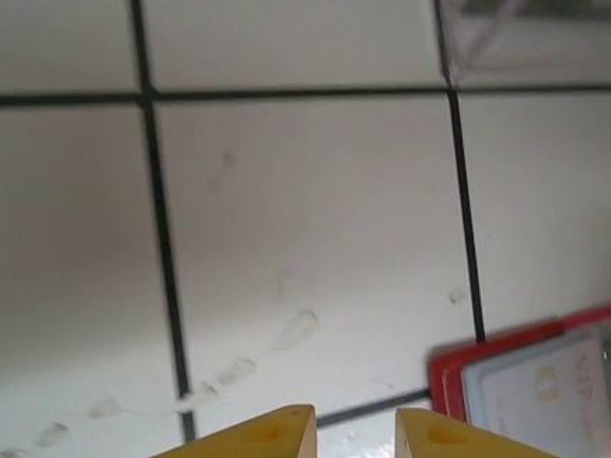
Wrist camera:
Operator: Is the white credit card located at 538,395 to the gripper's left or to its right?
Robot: right
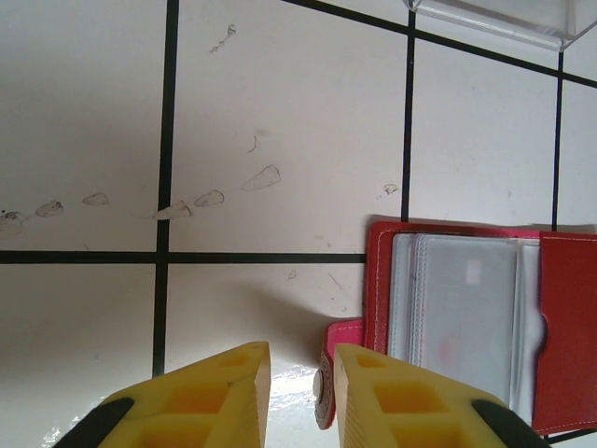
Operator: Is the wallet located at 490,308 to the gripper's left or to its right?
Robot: right
